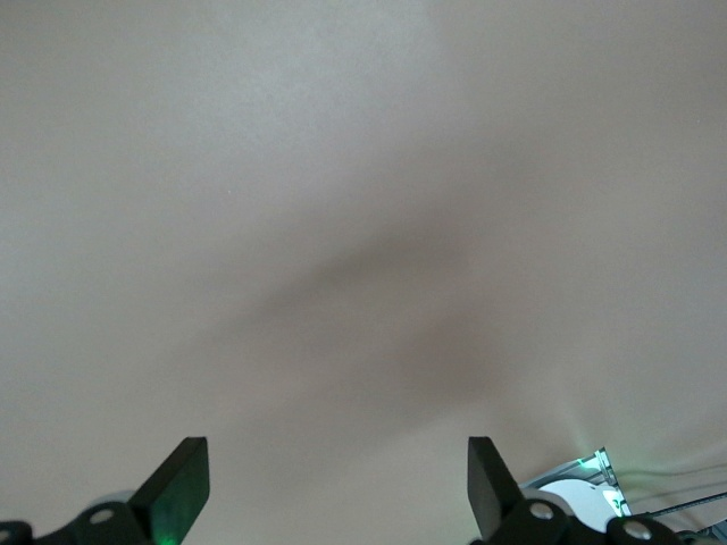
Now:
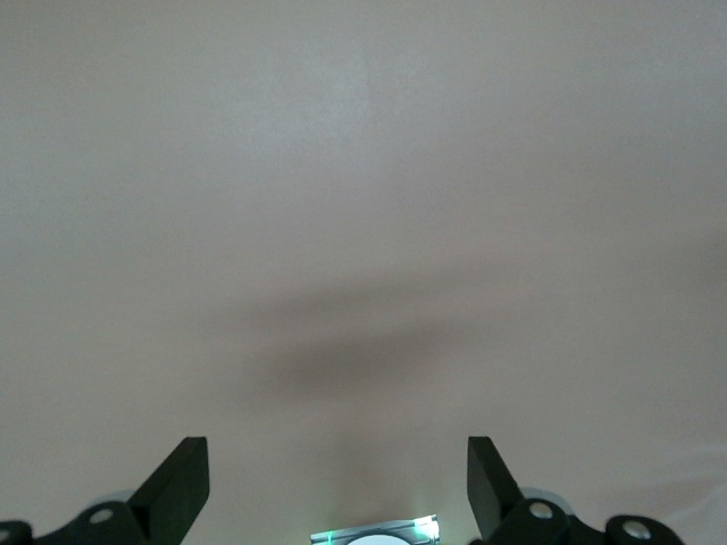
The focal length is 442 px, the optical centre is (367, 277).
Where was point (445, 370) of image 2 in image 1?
[584, 303]
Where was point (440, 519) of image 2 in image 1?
[608, 450]
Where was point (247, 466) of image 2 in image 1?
[405, 458]
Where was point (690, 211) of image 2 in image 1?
out of view
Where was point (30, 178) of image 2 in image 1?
[94, 247]
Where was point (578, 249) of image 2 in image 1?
[705, 126]
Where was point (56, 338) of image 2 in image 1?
[179, 399]
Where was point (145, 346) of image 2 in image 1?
[270, 378]
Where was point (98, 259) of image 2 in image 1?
[193, 307]
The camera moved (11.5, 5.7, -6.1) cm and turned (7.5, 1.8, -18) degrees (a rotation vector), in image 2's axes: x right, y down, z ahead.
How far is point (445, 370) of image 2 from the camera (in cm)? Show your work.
Match in image 1: (584, 303)
Lens distortion: small
Without the rotation = (584, 303) rotated by (-7.5, -1.8, 18) degrees = (545, 425)
Shift in x = 545 − 445 = 100 px
Pixels from centre = 545 − 367 = 178 px
Depth = (focal length × move right − pixels from centre × move ahead) ÷ shift = (442 × 11.5 − 178 × (-6.1)) ÷ 100 = (5083 − (-1085.8)) ÷ 100 = 6168.8 ÷ 100 = 61.7 cm
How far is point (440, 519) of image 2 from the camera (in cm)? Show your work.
Match in image 1: (608, 450)
Lens distortion: small
Without the rotation = (608, 450) rotated by (-7.5, -1.8, 18) degrees = (530, 587)
Shift in x = 530 − 440 = 90 px
Pixels from centre = 530 − 367 = 163 px
Depth = (focal length × move right − pixels from centre × move ahead) ÷ shift = (442 × 11.5 − 163 × (-6.1)) ÷ 90 = (5083 − (-994.3)) ÷ 90 = 6077.3 ÷ 90 = 67.5 cm
